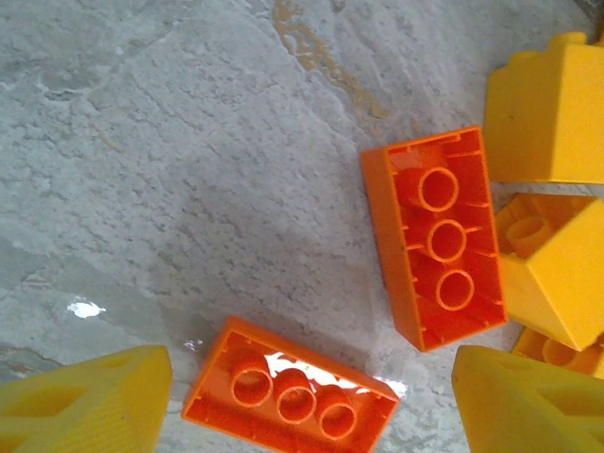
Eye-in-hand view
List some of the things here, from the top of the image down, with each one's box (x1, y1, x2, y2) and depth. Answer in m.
1. yellow toy brick: [484, 32, 604, 183]; 0.109 m
2. orange toy brick: [361, 126, 507, 352]; 0.116 m
3. yellow toy brick: [495, 194, 604, 351]; 0.109 m
4. orange toy brick: [182, 317, 399, 453]; 0.119 m
5. yellow toy brick: [512, 327, 604, 379]; 0.144 m

